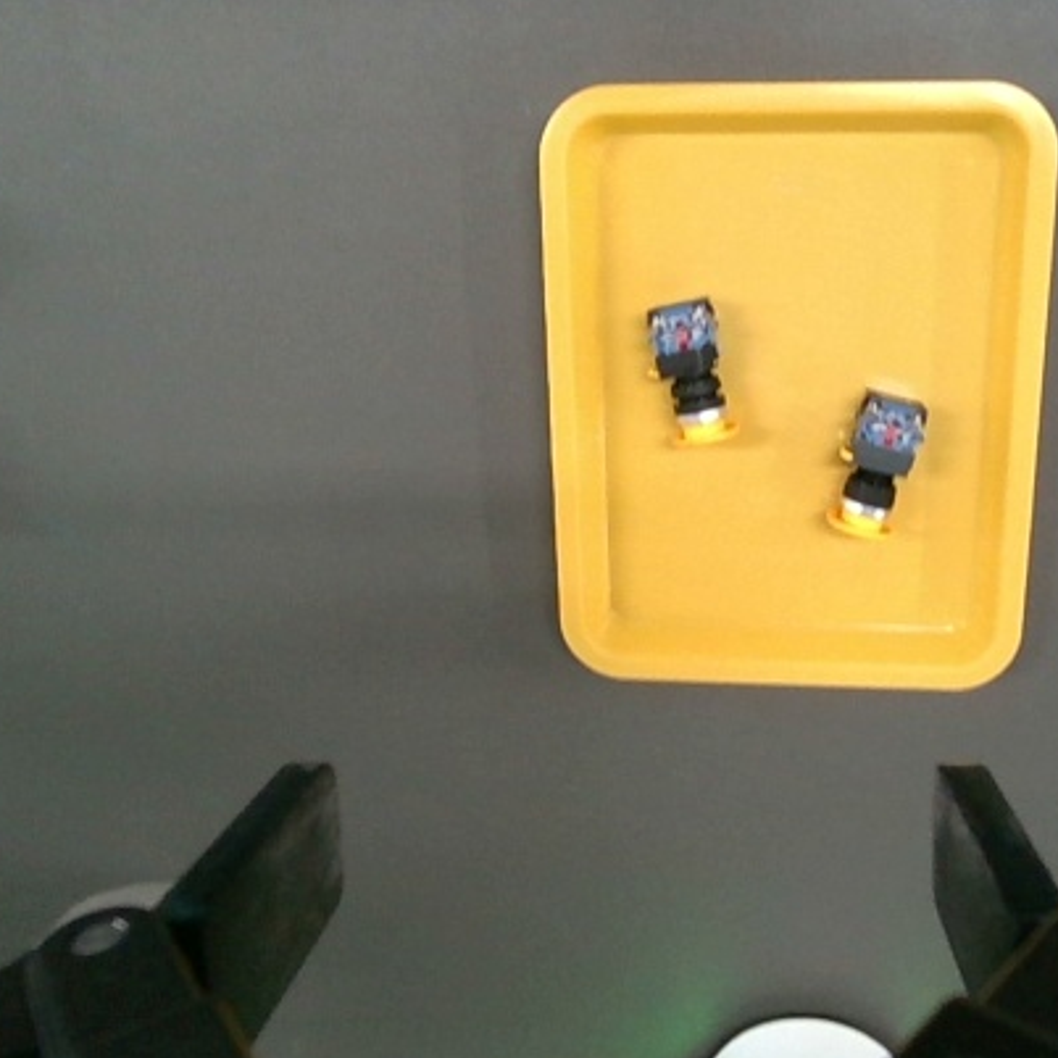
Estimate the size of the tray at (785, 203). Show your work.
Actual span ≈ 33.5 cm
Opposite edges: (798, 82), (798, 685)
Apparent span = 685 − 82 = 603 px
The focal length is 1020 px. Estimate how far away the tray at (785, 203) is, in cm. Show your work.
Depth = focal length × actual span ÷ apparent span = 1020 × 33.5 ÷ 603 = 56.7 cm
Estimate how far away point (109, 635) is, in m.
0.667
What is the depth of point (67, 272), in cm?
60.6
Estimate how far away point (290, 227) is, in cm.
58.6
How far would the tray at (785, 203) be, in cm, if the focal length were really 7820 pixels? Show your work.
Depth = focal length × actual span ÷ apparent span = 7820 × 33.5 ÷ 603 = 434.4 cm
